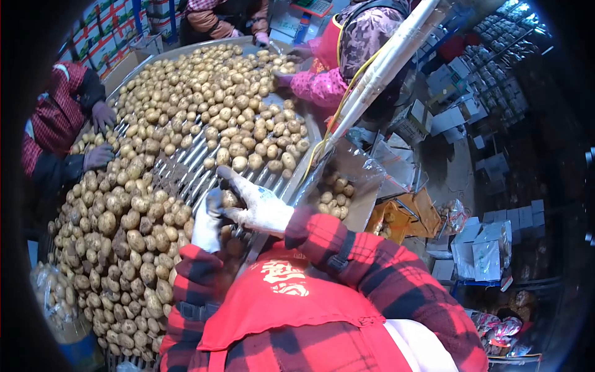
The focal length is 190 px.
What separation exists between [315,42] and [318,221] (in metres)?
0.825

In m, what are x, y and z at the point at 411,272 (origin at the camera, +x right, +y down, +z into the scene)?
(0.146, 0.106, 0.225)

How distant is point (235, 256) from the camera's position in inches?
19.61

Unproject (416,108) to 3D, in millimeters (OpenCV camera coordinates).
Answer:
(1265, -1028, 1781)

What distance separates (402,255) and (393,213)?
30.71 inches

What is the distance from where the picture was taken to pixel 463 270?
1.540 meters

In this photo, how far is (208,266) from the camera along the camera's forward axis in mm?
290

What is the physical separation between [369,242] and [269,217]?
0.177 metres

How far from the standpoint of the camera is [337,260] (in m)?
0.312

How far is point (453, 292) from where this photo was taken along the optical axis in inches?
64.00

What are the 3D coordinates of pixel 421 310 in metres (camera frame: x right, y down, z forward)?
(0.119, 0.117, 0.146)

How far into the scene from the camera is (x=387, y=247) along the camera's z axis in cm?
30.3

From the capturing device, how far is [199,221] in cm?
31.5

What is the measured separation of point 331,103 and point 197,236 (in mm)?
505

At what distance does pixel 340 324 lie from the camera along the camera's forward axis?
0.154 m

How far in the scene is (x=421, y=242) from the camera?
1912 millimetres

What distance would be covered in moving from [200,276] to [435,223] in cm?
168.8
